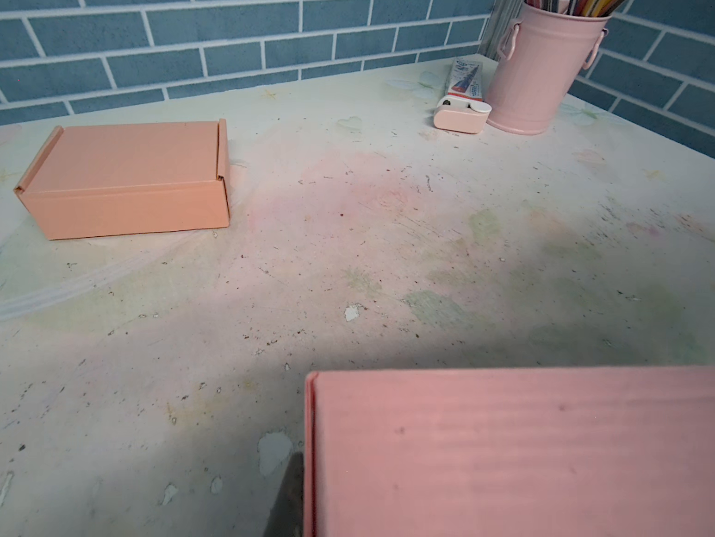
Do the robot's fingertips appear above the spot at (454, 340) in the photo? No
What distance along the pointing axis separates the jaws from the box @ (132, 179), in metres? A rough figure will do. 0.20 metres
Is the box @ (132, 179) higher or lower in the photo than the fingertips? Higher
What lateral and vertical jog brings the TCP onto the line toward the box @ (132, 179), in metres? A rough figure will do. Left: 0.14 metres, up: 0.05 metres
